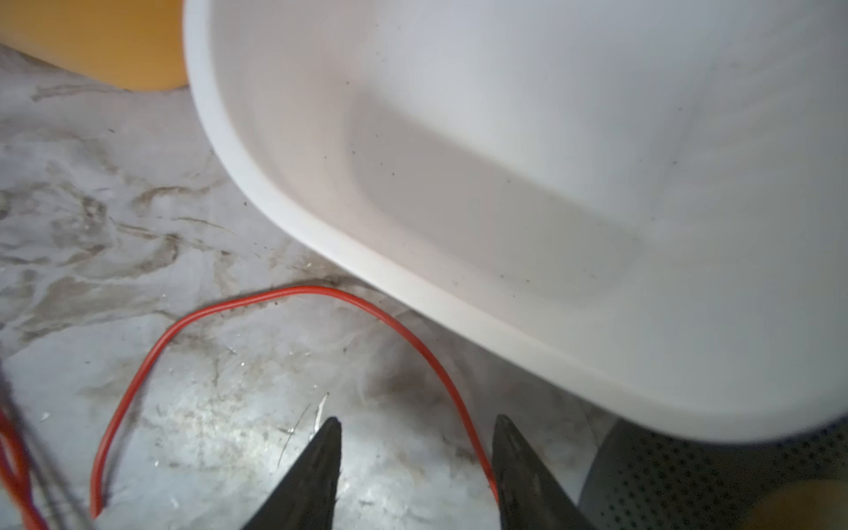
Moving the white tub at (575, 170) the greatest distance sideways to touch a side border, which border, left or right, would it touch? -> Left.
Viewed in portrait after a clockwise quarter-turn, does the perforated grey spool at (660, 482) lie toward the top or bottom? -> Bottom.
